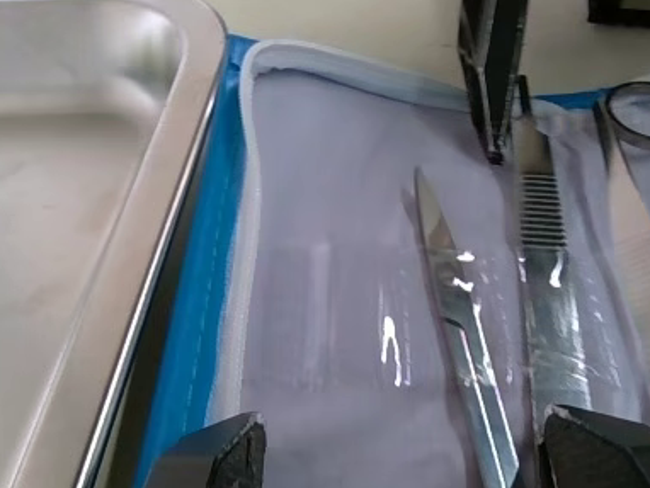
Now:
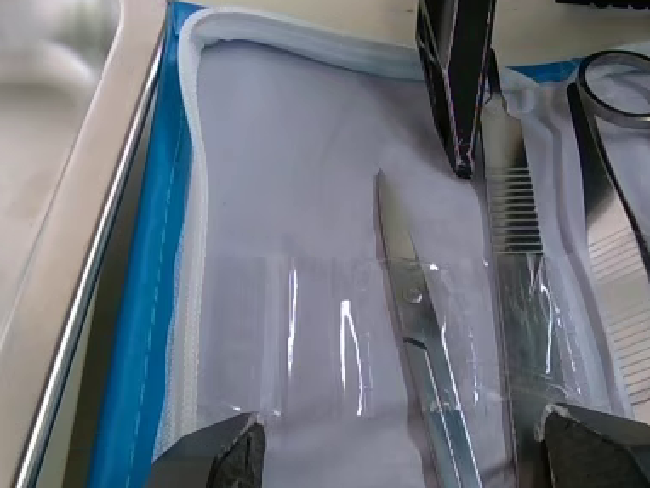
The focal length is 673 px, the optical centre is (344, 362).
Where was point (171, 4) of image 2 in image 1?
[228, 38]
